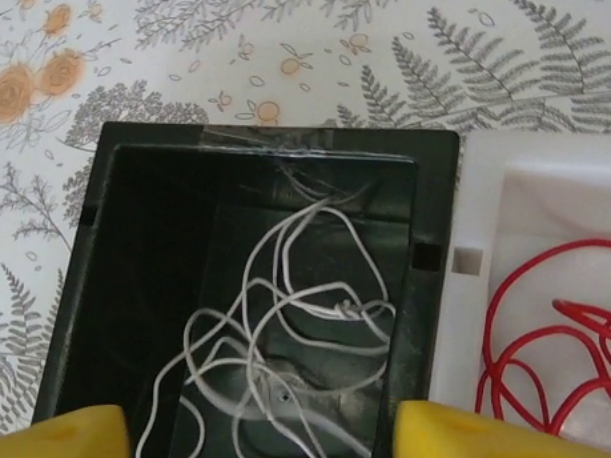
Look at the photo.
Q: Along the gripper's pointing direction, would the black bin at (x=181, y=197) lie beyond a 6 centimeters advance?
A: yes
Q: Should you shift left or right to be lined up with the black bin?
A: left
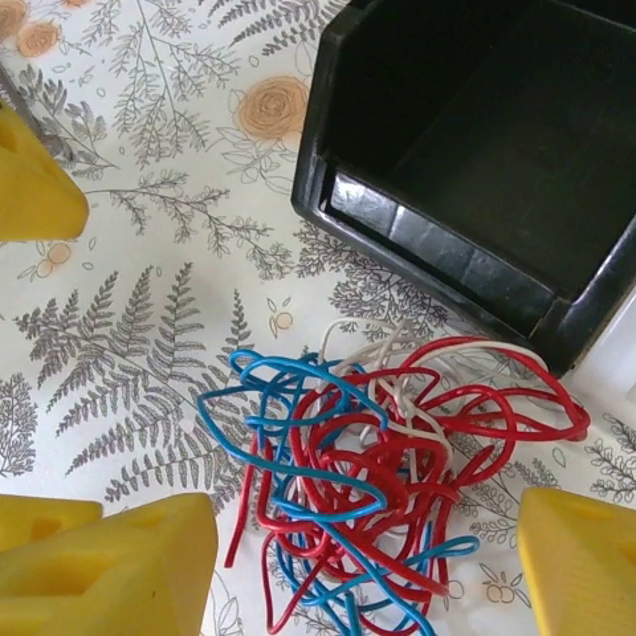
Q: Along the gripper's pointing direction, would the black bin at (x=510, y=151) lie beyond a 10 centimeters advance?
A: yes
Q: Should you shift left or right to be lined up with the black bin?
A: right
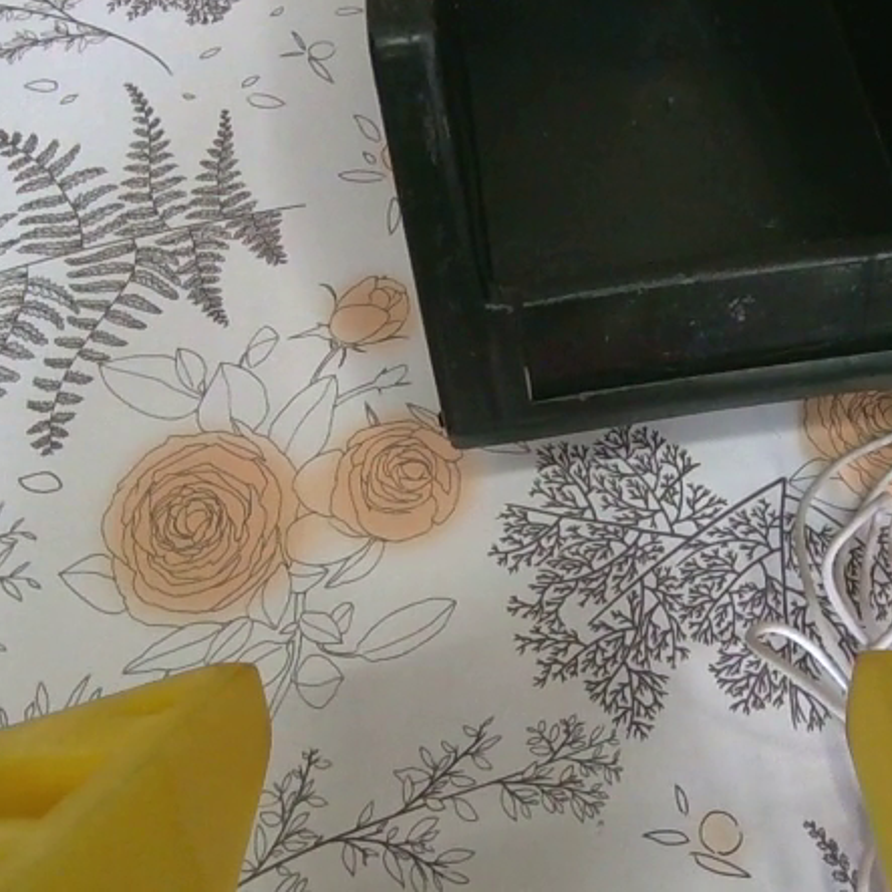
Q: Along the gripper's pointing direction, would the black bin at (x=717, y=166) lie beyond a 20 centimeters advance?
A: no
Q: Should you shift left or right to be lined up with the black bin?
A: right
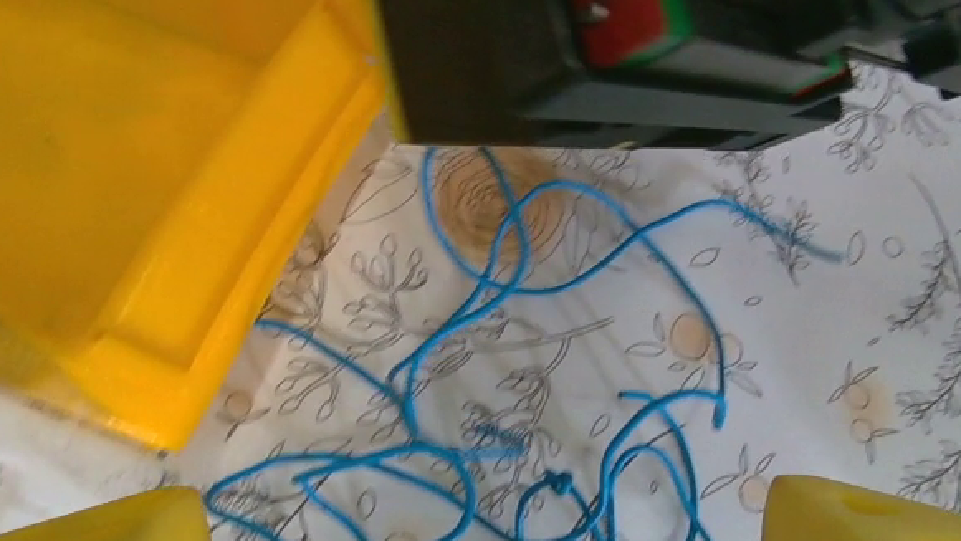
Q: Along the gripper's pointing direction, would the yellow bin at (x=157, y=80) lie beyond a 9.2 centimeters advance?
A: yes
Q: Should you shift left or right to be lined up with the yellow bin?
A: left
